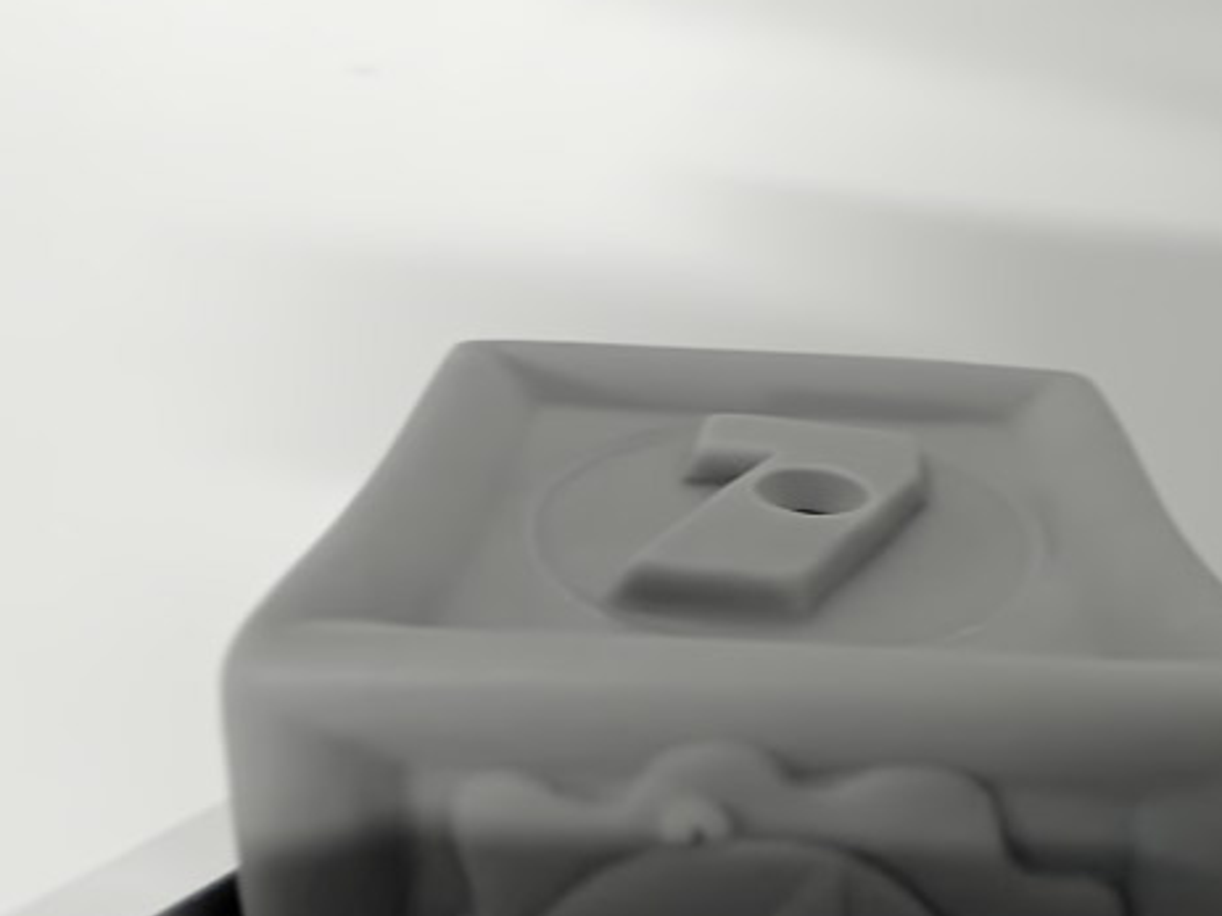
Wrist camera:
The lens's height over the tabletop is 202 millimetres.
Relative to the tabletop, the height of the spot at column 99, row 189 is 0 millimetres.
